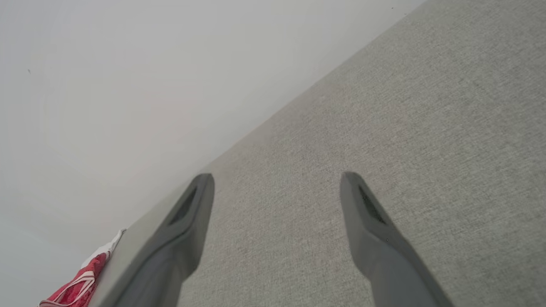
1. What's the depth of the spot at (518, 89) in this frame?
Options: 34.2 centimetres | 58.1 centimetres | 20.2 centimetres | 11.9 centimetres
20.2 centimetres
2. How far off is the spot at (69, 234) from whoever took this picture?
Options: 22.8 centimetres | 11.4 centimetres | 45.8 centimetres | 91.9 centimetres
91.9 centimetres
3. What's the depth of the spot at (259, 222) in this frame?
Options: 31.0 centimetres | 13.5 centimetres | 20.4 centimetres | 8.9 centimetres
31.0 centimetres
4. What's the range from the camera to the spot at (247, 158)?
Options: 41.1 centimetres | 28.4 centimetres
41.1 centimetres
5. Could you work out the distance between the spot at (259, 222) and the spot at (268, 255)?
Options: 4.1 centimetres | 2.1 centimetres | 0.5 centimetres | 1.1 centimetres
4.1 centimetres
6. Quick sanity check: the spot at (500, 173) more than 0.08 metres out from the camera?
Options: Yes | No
Yes
